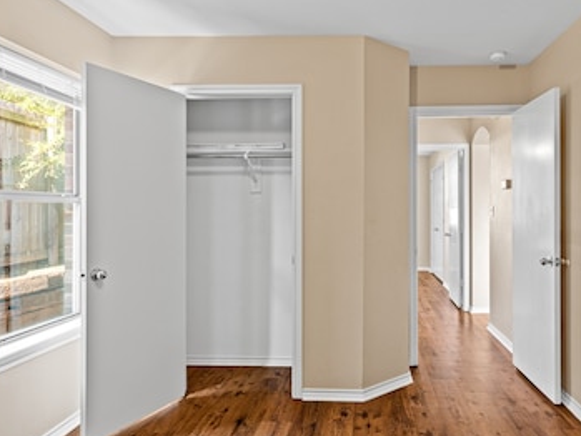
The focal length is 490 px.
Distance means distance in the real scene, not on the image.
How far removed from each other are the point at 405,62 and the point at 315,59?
693 mm

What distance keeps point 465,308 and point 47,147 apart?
186 inches

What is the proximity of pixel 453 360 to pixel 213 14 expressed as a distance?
3182 millimetres

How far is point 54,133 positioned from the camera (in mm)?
3133

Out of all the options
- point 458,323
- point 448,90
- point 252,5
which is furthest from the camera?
point 458,323

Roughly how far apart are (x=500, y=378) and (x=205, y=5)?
10.6 ft

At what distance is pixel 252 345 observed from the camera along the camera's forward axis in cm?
412

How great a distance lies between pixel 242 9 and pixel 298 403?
2.49 meters

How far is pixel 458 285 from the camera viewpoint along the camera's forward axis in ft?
20.3

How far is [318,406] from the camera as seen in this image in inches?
126

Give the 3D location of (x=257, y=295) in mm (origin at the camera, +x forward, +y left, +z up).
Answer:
(4105, 249, -632)

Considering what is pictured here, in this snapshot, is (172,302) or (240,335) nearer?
(172,302)

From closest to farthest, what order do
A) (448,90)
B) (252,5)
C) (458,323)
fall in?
(252,5)
(448,90)
(458,323)

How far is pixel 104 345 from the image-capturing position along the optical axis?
9.41 feet

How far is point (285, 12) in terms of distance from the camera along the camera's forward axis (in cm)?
295

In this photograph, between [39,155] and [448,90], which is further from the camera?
[448,90]

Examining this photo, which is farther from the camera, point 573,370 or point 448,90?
point 448,90

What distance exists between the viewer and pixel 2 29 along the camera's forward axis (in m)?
2.57

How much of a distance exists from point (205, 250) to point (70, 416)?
5.01ft

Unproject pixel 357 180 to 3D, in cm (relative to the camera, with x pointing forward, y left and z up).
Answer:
(325, -46, 25)

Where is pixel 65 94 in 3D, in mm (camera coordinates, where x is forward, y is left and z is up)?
(3158, 1320, 744)

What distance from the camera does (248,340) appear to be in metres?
4.12

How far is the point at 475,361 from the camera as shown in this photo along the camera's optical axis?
12.9 feet
